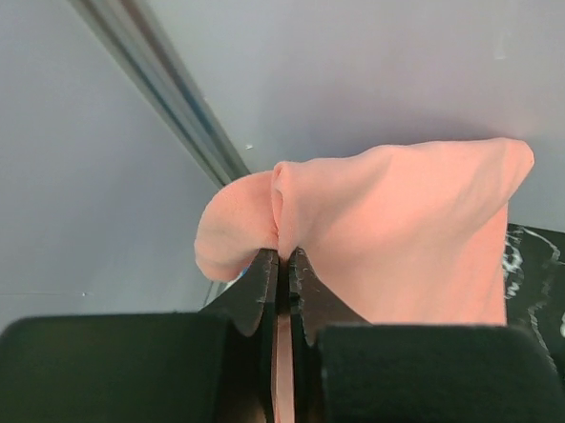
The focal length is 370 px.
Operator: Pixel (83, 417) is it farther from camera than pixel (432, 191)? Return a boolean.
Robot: False
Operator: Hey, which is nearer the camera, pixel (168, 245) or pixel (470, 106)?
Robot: Pixel (470, 106).
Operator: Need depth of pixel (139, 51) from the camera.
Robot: Roughly 10.2 inches.
